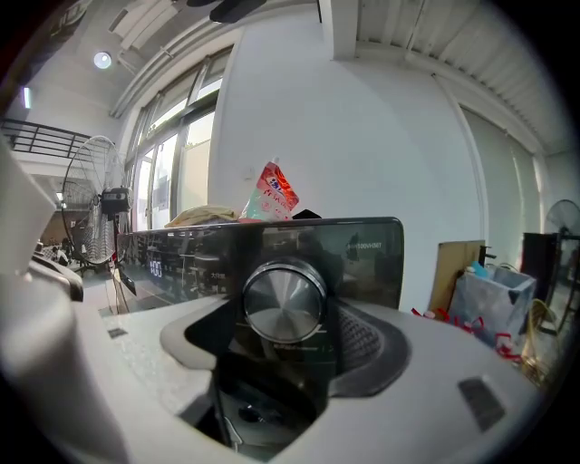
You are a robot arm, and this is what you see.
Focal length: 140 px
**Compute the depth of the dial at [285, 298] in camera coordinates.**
It's 8.0cm away.

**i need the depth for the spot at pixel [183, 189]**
Roughly 151.7cm.

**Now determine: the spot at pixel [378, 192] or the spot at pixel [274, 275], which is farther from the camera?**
The spot at pixel [378, 192], it's more distant.

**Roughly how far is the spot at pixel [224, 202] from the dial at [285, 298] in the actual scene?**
approx 105.9cm

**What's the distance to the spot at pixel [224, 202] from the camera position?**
Looks like 99.2cm.

